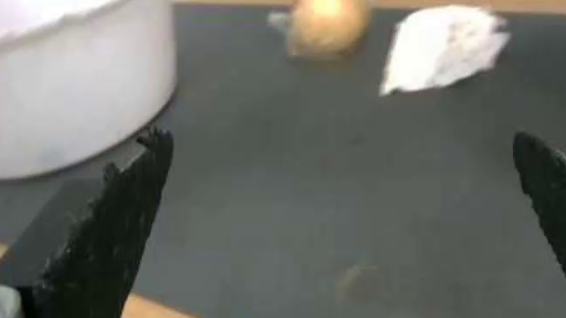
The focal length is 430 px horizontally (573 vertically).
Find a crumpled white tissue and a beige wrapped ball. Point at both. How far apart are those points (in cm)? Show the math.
Crumpled white tissue: pixel (445, 44), depth ~ 40.1 cm
Beige wrapped ball: pixel (327, 10), depth ~ 42.5 cm
Gap in the image plane ~ 11.4 cm
Depth gap = 42.5 - 40.1 = 2.4 cm
Distance = sqrt(gap in the image plane**2 + depth gap**2) = sqrt(11.4**2 + 2.4**2) = 11.6 cm
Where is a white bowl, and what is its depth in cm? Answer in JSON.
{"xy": [43, 57], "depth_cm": 29.1}
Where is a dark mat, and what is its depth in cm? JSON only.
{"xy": [332, 180], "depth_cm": 29.7}
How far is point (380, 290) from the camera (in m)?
0.226
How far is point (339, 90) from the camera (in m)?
0.393
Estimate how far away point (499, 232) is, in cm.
24.6
